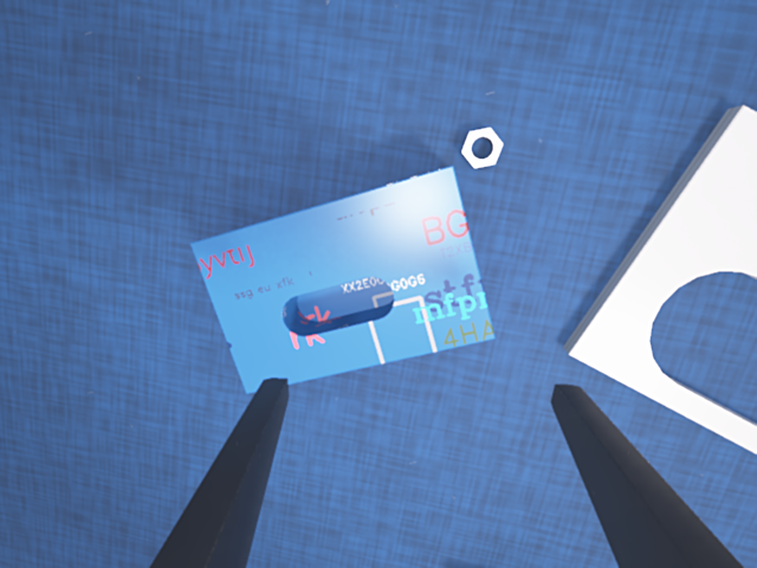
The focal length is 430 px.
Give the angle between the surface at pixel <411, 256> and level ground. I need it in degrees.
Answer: Approximately 0°.
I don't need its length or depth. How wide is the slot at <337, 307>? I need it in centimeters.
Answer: Approximately 1.6 centimetres.
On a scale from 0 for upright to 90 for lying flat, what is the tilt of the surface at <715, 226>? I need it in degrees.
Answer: Approximately 90°.
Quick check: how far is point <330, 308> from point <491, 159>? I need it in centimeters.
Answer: Approximately 8.5 centimetres.
